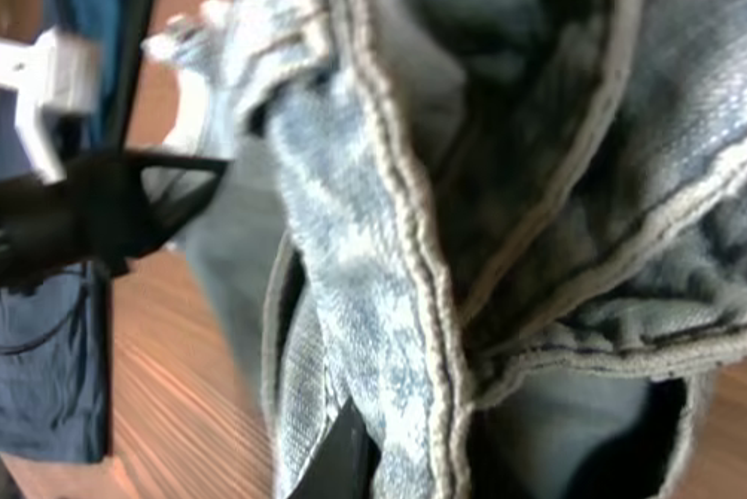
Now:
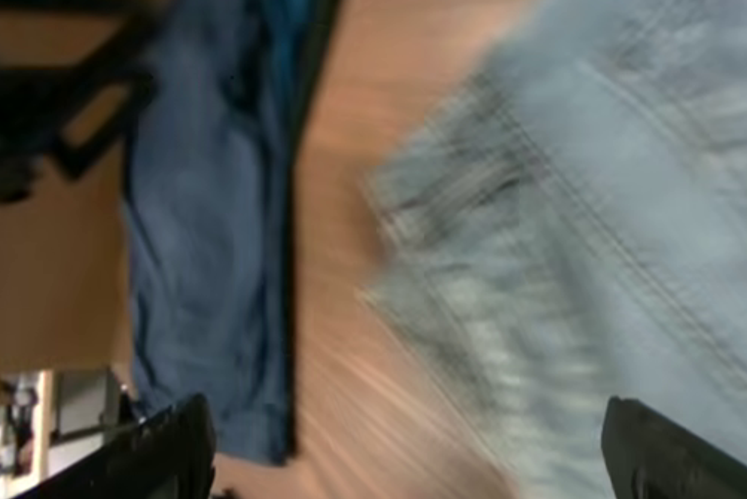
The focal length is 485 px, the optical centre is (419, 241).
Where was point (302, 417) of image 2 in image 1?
[114, 416]
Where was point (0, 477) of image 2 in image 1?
out of view
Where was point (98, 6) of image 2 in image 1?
moved
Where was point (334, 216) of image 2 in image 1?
hidden
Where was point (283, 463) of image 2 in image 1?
[99, 460]
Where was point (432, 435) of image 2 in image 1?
[192, 410]
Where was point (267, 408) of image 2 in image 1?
[83, 412]
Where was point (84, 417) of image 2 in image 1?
out of view
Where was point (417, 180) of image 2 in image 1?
hidden
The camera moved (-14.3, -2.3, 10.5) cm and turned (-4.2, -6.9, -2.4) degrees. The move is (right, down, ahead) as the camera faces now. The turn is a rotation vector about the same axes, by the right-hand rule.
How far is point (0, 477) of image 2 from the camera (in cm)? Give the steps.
Same point in image 1: out of view, so can't triangulate
Estimated depth ≈ 172.5 cm
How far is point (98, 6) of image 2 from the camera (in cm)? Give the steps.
Same point in image 1: it moved, so can't triangulate
Estimated depth ≈ 19.5 cm
